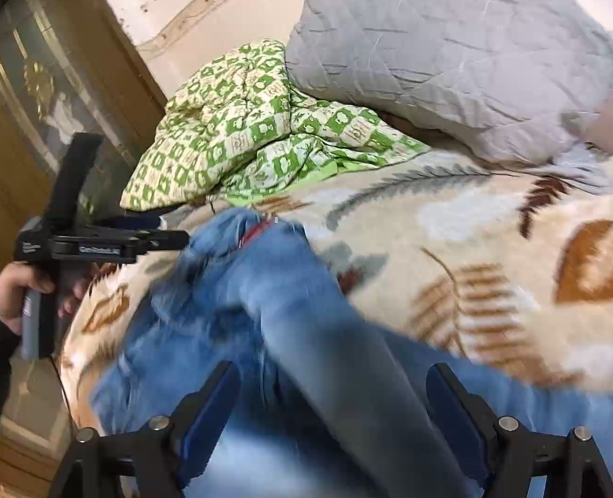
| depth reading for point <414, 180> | 0.357 metres |
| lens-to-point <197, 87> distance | 0.588 metres |
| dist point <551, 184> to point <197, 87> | 0.729 metres |
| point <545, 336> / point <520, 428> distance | 0.171 metres |
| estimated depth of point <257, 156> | 0.475 metres |
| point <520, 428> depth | 0.052 metres |
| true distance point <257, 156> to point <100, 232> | 0.331 metres |
